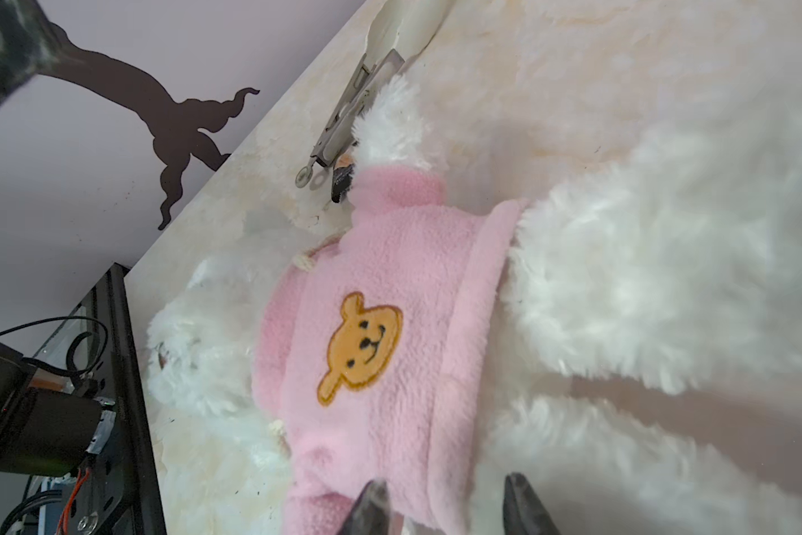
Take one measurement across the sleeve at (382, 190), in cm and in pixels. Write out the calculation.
True size ≈ 4.4 cm
Edges: (349, 199), (439, 177)
Apparent size = √((439 - 349)² + (199 - 177)²) = 93 px
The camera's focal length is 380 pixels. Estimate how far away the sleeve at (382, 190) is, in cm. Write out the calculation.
Depth = focal length × true size / apparent size = 380 × 4.4 / 93 = 18.0 cm
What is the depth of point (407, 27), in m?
0.41
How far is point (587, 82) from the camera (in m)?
0.28
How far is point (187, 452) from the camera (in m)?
0.30
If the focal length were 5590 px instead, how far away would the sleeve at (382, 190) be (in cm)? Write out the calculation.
Depth = focal length × true size / apparent size = 5590 × 4.4 / 93 = 264.5 cm
